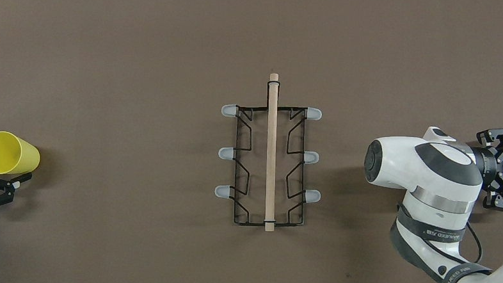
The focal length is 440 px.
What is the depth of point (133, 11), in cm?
89.0
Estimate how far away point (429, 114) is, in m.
0.873
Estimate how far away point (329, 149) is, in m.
0.862
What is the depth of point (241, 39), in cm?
88.6
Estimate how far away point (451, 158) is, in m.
0.629
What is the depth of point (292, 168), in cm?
85.2
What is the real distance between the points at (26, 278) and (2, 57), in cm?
44.1
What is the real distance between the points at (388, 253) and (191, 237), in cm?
38.1
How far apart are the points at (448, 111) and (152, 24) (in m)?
0.621
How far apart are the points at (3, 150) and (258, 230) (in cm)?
50.0
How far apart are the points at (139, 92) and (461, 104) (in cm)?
64.4
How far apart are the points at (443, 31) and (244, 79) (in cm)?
41.4
